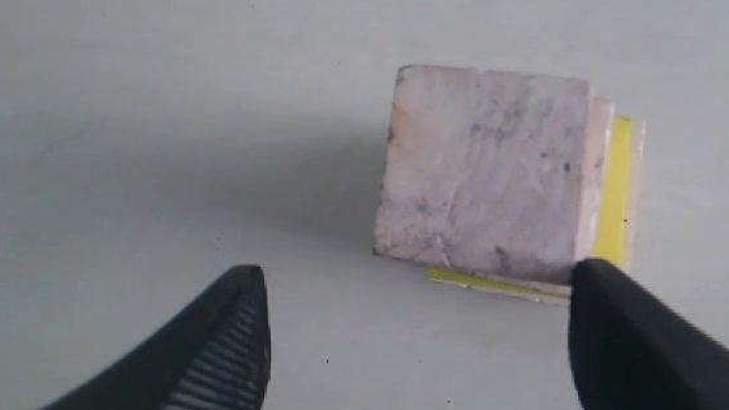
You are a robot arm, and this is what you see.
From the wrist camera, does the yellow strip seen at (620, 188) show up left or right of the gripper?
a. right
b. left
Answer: a
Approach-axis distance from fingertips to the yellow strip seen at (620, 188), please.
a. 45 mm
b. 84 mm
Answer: b
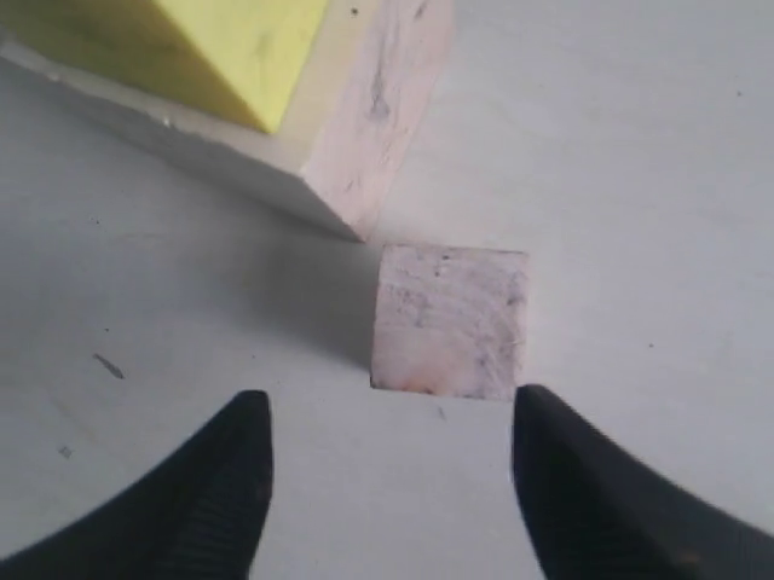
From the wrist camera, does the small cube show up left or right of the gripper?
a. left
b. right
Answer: b
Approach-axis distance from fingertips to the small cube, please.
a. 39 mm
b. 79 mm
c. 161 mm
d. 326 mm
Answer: a
